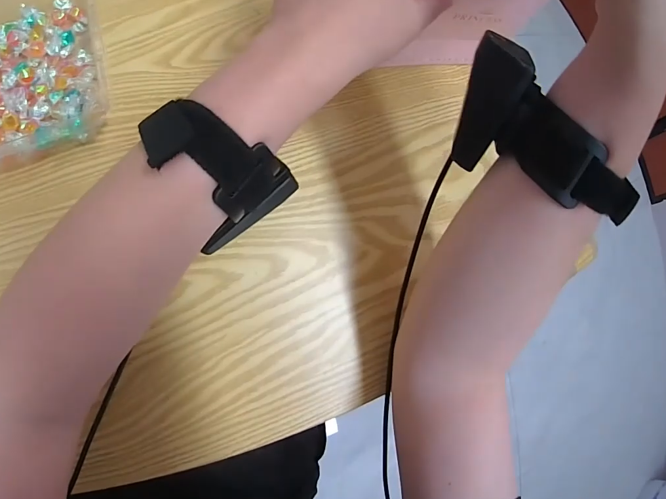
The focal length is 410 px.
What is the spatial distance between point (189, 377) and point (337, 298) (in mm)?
118

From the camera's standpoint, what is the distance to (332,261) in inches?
11.55

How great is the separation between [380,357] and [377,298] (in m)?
0.045

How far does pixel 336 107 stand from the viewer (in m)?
0.309

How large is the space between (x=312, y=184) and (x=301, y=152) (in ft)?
0.084

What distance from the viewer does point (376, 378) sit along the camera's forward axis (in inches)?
11.61

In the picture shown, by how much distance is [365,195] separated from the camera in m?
0.306

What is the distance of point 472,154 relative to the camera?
0.665 feet

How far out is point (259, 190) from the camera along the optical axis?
184 mm

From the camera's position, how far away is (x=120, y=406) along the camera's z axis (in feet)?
0.781

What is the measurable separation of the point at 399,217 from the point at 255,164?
0.536 feet

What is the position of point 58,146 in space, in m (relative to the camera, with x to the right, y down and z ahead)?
(-0.197, -0.075, 0.239)

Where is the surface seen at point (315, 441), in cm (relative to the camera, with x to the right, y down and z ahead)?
(-0.9, 22.2, 43.2)

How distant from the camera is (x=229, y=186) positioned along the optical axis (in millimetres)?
168

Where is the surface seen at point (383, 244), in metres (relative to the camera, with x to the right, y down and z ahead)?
(0.039, -0.003, 0.307)

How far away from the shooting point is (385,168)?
313mm
